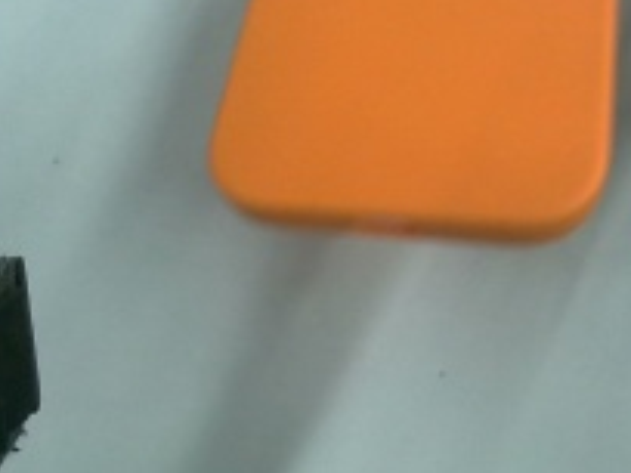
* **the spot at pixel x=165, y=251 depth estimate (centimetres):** 19
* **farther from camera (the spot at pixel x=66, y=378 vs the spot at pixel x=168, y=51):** spot at pixel x=168, y=51
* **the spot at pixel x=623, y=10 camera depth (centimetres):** 24
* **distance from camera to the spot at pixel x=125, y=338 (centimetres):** 18
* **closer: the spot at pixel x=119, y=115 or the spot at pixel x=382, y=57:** spot at pixel x=382, y=57
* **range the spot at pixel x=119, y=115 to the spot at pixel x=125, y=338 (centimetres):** 7
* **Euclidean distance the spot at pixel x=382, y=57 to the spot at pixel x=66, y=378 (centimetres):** 12
